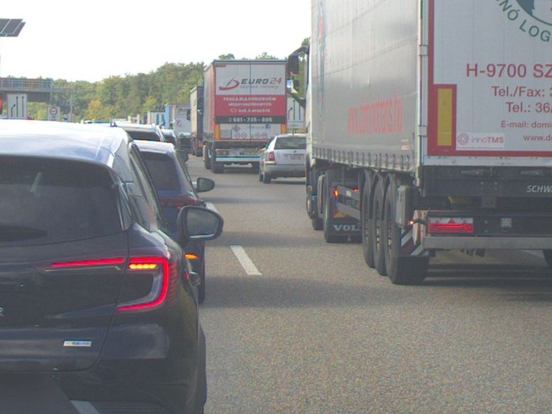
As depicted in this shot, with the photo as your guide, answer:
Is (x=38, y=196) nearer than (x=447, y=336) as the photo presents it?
Yes

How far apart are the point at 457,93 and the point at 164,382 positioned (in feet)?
38.2

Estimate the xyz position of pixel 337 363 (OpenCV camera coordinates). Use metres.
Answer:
(0.41, 1.03, 14.59)

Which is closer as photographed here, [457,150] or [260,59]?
[457,150]

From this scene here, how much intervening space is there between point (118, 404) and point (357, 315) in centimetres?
1122

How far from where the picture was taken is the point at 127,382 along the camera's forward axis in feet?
24.0

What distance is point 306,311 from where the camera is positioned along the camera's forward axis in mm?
18673

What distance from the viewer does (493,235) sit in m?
18.9

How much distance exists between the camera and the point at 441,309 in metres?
19.2

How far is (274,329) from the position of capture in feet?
56.0

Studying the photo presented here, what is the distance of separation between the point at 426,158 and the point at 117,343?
41.1 feet

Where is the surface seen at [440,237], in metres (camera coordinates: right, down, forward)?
(1.49, 0.27, 20.06)

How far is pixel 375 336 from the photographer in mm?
16630

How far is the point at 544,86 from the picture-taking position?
1880 centimetres

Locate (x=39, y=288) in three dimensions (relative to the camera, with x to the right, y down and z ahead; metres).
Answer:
(-0.79, 0.27, 7.28)

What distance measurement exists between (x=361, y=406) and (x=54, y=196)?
516 centimetres

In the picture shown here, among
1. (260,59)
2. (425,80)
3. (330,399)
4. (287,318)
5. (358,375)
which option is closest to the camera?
(330,399)

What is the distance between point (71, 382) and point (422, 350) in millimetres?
8603

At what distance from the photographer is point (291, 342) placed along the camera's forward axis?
628 inches

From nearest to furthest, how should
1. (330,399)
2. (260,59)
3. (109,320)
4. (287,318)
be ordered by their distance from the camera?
(109,320) < (330,399) < (287,318) < (260,59)

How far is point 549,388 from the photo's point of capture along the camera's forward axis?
1344 centimetres

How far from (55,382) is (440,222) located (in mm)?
12541
